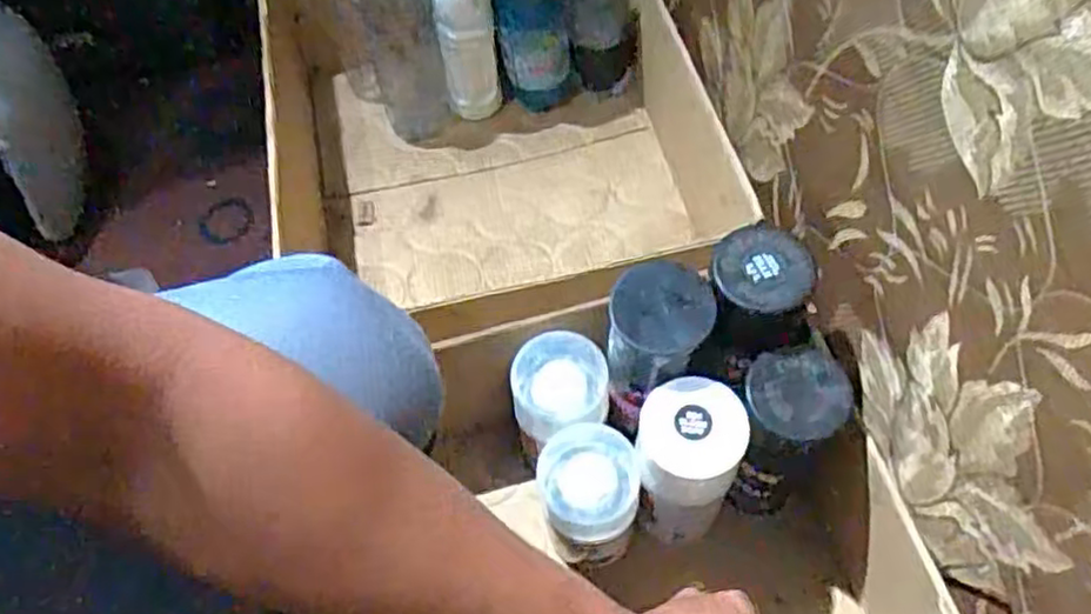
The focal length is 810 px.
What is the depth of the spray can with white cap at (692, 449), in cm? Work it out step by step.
Opposite edges: (688, 376), (688, 542)
Real size ≈ 11.0 cm
Size in the image = 542 - 376 = 166 px
Depth = focal length × real size / size in the image = 810 × 11.0 / 166 = 53.7 cm
